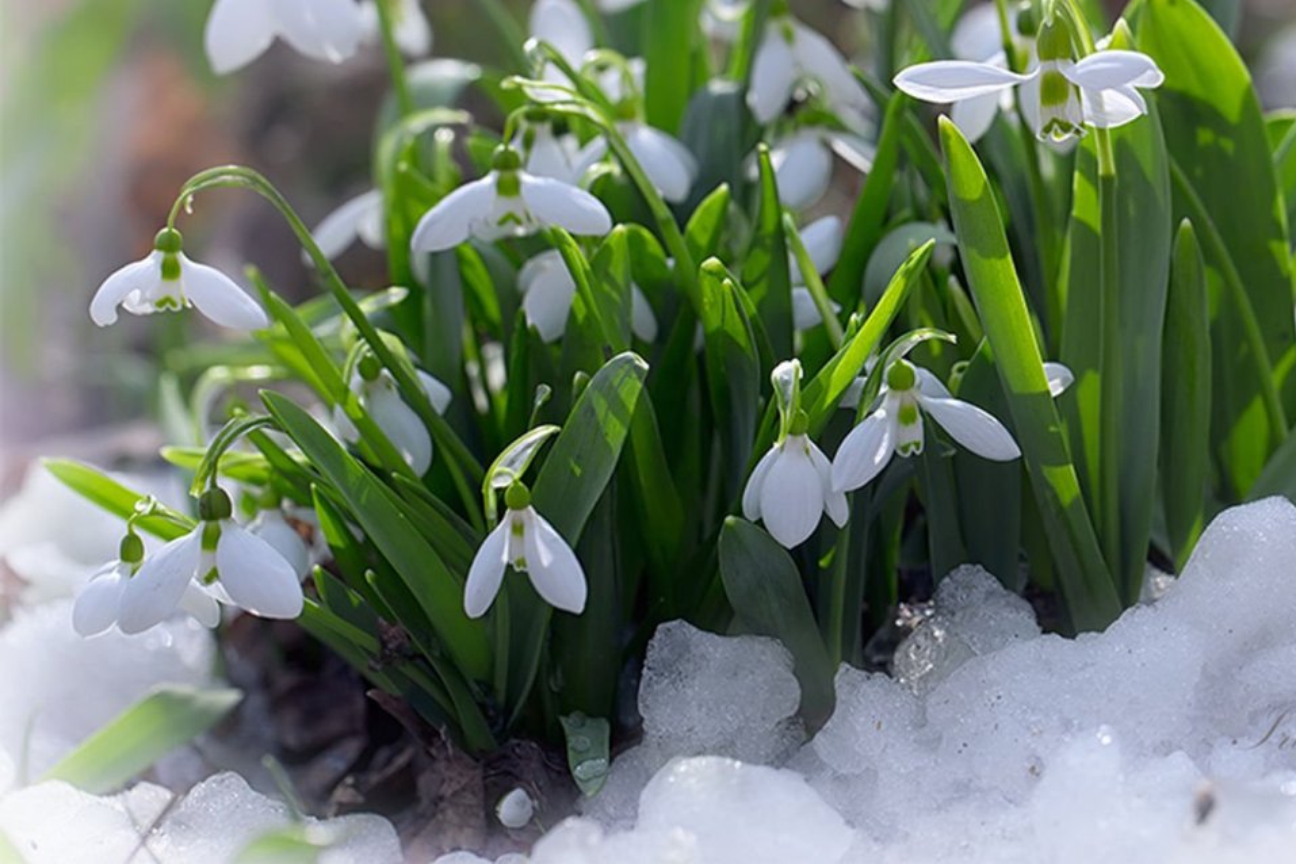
<question>How much length does the narrow green leaf located at [1028, 387] have? I need it in meters.</question>
<answer>The object referred to as the narrow green leaf located at [1028, 387] is roughly 0.073 meters long.</answer>
<question>Please report the distance between the lens and the drooping flower head located at [282, 3]. I need it in meters.</question>
<answer>The drooping flower head located at [282, 3] sits 0.398 meters from the camera.</answer>
<question>Could you estimate how far the clump of snowdrops located at [803, 337] is from the camera? I need it in meters.</question>
<answer>Judging by eye, the clump of snowdrops located at [803, 337] is 0.402 meters from the camera.</answer>
